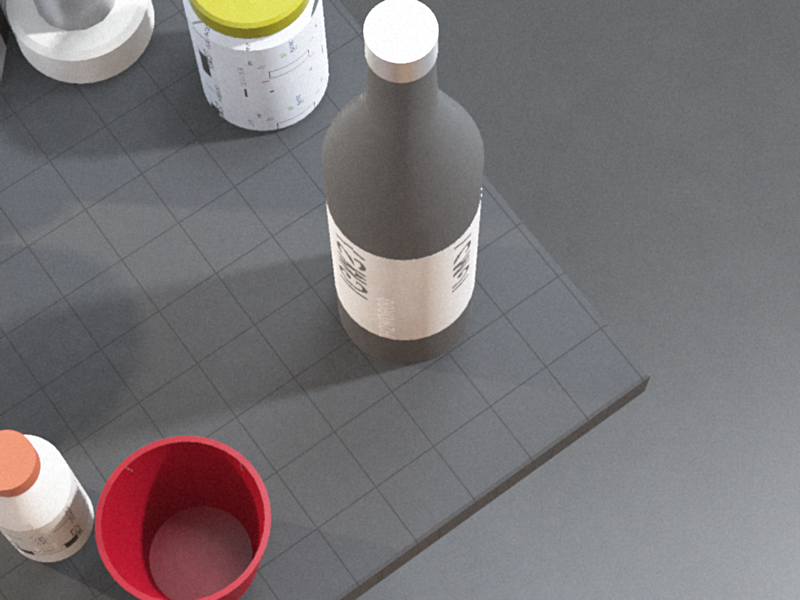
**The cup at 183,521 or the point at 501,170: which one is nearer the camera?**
Going with the cup at 183,521.

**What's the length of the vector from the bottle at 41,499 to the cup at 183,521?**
104 millimeters

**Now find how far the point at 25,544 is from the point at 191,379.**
My estimate is 134 millimeters.

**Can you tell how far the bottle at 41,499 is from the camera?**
I'd say 861 millimeters.

